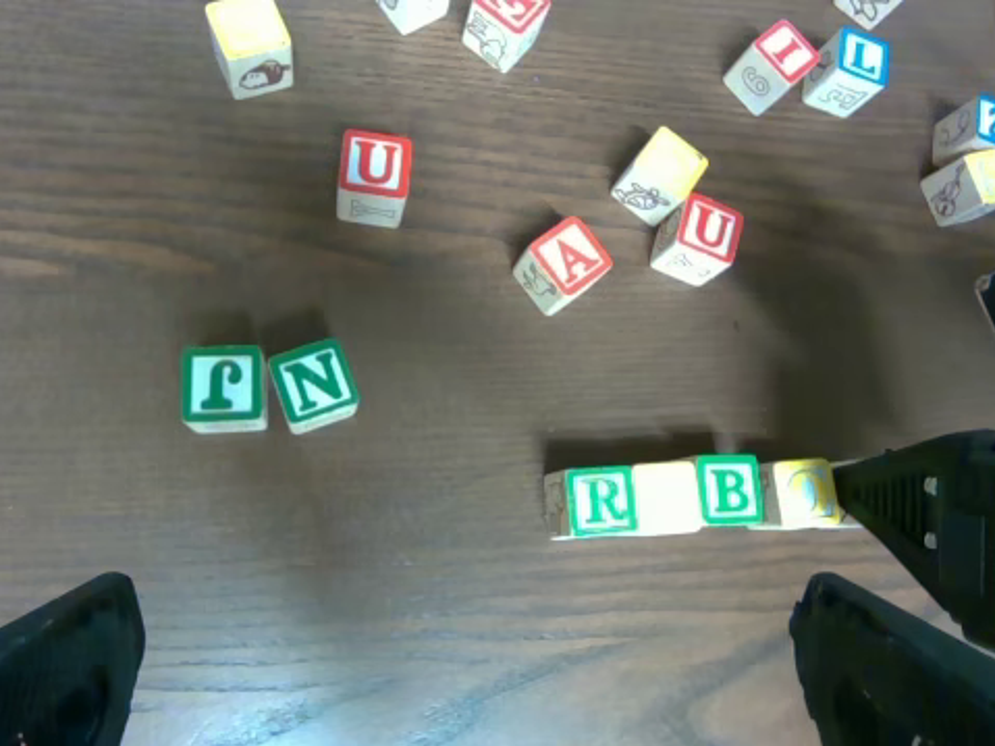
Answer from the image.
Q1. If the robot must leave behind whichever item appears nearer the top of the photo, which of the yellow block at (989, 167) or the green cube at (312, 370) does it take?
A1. the green cube

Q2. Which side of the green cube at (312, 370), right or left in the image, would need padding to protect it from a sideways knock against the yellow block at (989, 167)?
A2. right

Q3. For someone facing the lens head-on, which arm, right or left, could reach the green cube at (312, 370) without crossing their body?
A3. right

